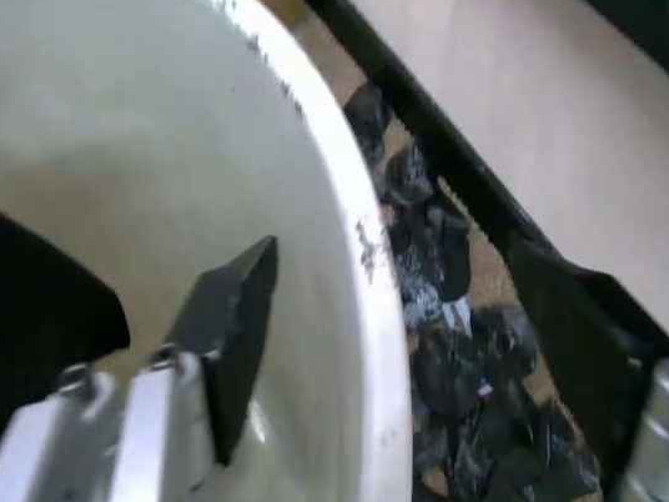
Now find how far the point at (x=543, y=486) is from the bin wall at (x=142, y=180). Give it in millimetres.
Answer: 366 mm or so.
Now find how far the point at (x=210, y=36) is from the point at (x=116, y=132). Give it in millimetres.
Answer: 72 mm or so.
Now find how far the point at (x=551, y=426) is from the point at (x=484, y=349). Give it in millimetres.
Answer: 79 mm or so.
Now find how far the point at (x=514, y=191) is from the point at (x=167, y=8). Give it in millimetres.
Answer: 347 mm or so.
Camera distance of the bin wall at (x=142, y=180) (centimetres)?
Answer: Close to 21 cm.
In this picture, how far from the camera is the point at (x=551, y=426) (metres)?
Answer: Looks like 0.37 m.
